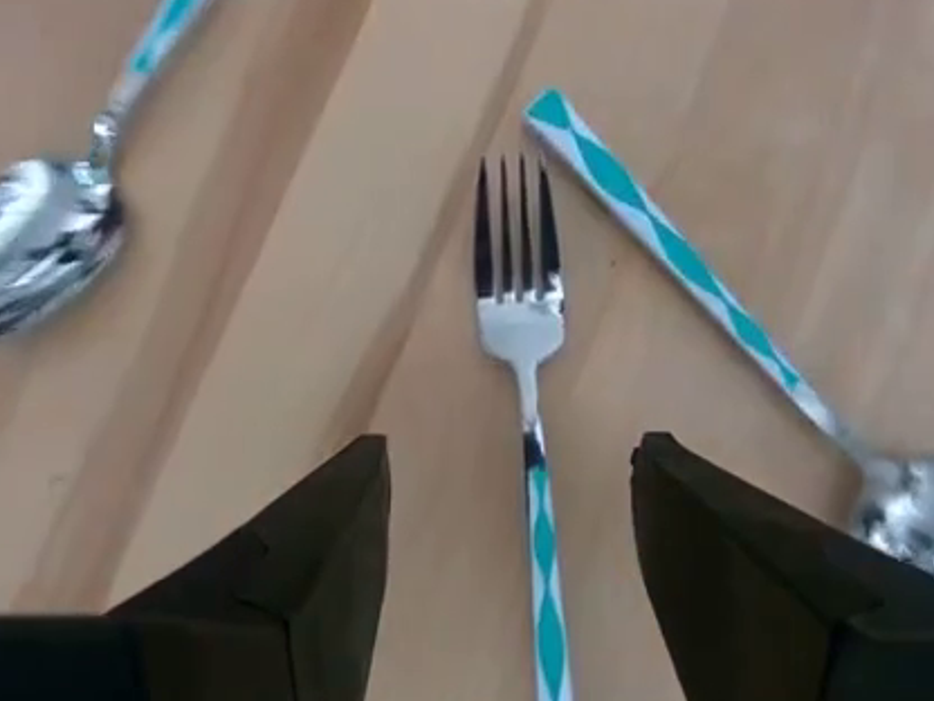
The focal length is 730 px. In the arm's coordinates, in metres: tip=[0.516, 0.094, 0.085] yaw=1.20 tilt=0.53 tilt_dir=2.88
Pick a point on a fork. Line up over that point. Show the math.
Fork: at (526, 419)
Spot straight below the gripper: (495, 464)
Offset right in the image ≈ 0.008 m
Offset up in the image ≈ 0.012 m
Image right, in the arm's axes = (cos(yaw), sin(yaw)) = (cos(1.20), sin(1.20)) = (0.362, 0.932)
Image up, in the arm's axes = (-sin(yaw), cos(yaw)) = (-0.932, 0.362)
Move = offset right * image right + offset up * image up = 0.008 * (0.362, 0.932) + 0.012 * (-0.932, 0.362) = (-0.008, 0.012) m
Target = tip + move = (0.516, 0.094) + (-0.008, 0.012) = (0.508, 0.106) m
Length of the move = sqrt((-0.008)^2 + 0.012^2) = 0.014 m
Lined up to begin with (within 0.02 m)? 0.014 < 0.02, so yes
